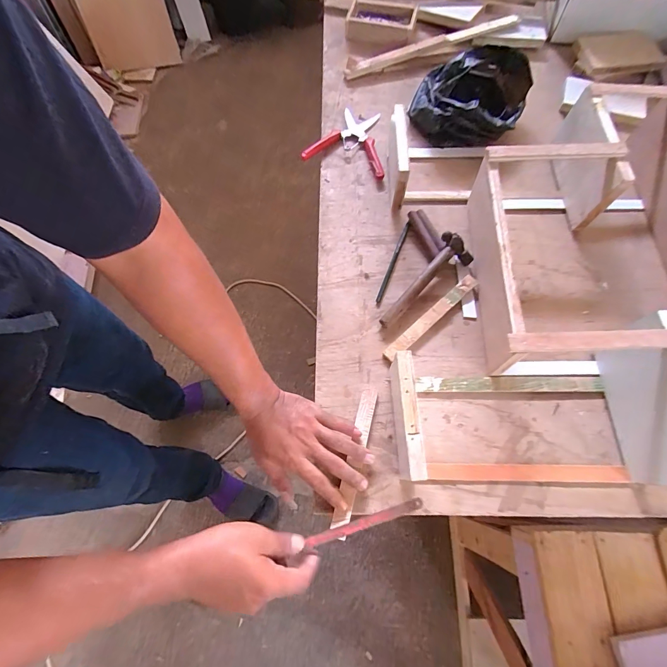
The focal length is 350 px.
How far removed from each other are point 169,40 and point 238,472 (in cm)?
193.6

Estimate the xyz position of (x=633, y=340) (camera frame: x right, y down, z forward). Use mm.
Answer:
(331, 7, 389)

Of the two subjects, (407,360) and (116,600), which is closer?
(116,600)

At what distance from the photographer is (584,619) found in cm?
52.1

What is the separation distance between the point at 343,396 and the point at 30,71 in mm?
427

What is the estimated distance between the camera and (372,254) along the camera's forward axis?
1.900 feet

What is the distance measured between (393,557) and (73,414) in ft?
3.00

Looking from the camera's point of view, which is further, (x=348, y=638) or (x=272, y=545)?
(x=348, y=638)

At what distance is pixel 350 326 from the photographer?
1.766 ft

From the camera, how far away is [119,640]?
956 mm

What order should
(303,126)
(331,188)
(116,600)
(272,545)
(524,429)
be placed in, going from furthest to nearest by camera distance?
(303,126), (331,188), (524,429), (272,545), (116,600)

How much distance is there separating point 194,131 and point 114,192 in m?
1.75

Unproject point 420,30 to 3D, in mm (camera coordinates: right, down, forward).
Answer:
(178, -621, 724)

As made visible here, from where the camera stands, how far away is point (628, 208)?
0.59 meters

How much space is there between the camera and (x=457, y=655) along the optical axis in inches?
36.37

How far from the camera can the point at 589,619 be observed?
519 millimetres

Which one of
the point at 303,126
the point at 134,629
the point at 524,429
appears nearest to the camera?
the point at 524,429

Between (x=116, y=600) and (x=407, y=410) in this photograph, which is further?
(x=407, y=410)

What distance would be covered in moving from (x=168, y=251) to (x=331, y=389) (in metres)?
0.28

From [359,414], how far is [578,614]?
44.9 centimetres

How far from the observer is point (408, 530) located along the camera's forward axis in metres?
1.04

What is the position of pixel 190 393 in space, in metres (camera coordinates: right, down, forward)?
(-0.499, 0.210, 1.231)

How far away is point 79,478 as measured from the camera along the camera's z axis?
1.912 ft
